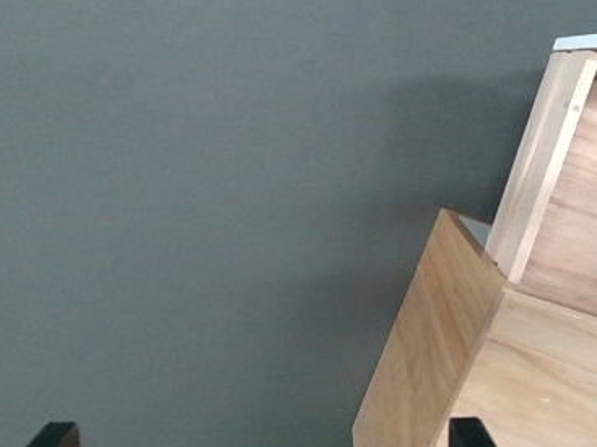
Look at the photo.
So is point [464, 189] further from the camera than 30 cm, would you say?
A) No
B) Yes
B
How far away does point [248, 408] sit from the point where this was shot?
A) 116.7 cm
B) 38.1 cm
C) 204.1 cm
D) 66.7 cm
D
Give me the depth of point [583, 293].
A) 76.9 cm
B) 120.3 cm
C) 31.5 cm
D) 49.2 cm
D
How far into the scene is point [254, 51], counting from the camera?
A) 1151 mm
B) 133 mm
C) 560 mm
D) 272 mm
C
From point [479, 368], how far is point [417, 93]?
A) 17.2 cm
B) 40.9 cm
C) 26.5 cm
C
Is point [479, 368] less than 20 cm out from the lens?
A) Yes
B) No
B
